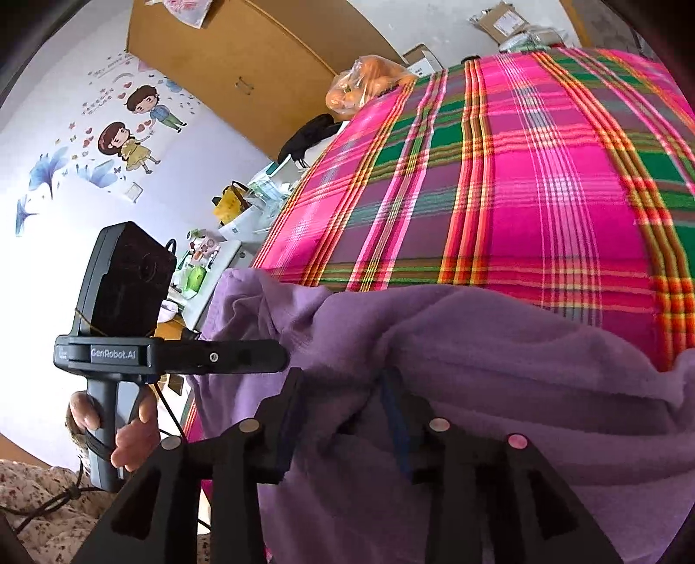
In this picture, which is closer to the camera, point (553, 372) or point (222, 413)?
point (553, 372)

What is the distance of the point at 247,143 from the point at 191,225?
2.006 ft

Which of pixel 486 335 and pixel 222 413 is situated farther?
pixel 222 413

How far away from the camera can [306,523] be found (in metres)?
0.10

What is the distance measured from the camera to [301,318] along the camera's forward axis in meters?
0.17

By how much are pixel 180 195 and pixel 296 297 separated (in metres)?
1.42

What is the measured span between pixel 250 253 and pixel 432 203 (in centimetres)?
97.3

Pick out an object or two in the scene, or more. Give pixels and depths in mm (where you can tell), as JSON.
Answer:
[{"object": "wooden wardrobe", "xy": [243, 65]}, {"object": "garment", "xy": [500, 348], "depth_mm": 98}, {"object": "cluttered side table", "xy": [243, 208], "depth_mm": 1188}]

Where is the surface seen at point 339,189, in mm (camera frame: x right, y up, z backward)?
(-7, 141, -305)

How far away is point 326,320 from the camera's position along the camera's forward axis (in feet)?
0.49

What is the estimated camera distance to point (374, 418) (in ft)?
0.39

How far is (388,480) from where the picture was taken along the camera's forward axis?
0.10 meters

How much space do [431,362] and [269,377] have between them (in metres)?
0.12

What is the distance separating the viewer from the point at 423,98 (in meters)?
0.30

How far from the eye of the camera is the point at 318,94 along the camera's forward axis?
840mm

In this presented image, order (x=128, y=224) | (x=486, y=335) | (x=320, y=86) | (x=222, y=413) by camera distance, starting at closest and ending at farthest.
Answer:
(x=486, y=335), (x=128, y=224), (x=222, y=413), (x=320, y=86)

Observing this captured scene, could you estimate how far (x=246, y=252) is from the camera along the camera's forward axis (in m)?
1.01

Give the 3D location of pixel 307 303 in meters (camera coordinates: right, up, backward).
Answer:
(-0.025, 0.001, -0.177)
